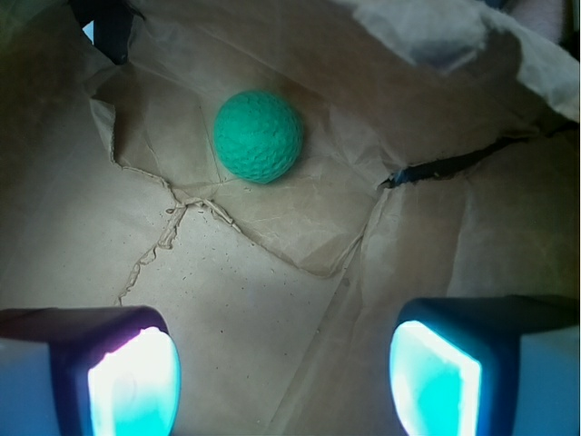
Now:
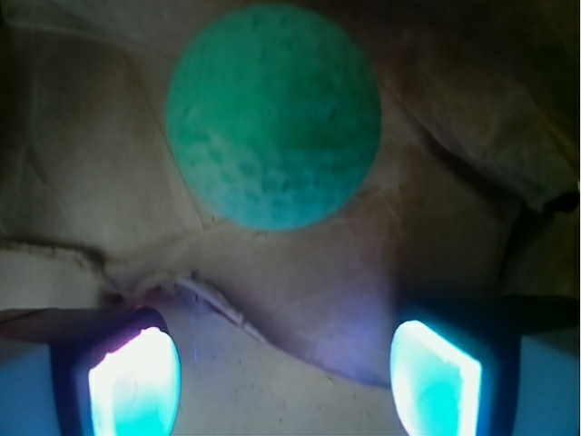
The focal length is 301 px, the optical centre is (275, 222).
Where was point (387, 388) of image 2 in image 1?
[298, 272]
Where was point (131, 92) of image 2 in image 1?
[196, 113]
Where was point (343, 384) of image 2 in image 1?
[276, 267]
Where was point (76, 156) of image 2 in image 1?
[165, 138]
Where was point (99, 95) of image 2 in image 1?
[181, 112]
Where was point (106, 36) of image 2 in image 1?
[189, 85]
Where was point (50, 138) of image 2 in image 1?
[154, 128]
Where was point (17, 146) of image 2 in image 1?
[136, 128]
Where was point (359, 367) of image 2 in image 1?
[285, 259]
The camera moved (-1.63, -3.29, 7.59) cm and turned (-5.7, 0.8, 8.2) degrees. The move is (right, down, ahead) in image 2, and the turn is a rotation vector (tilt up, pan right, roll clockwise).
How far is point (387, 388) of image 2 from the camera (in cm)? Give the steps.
Match in image 1: (298, 272)
Lens distortion: too large to triangulate
Estimated depth ≈ 7.2 cm
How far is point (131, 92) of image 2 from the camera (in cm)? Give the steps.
Match in image 1: (196, 113)
Lens distortion: small
Without the rotation = (196, 113) rotated by (5.7, -0.8, -8.2) degrees = (171, 91)
Parallax in x = 171 - 131 = 40 px
Pixels from centre = 171 - 275 = -104 px
Depth = (focal length · move right - pixels from centre · move ahead) / parallax = (301 · (-1.63) - (-104) · 7.59) / 40 = (-490.63 - (-789.36)) / 40 = 298.73 / 40 = 7.5 cm
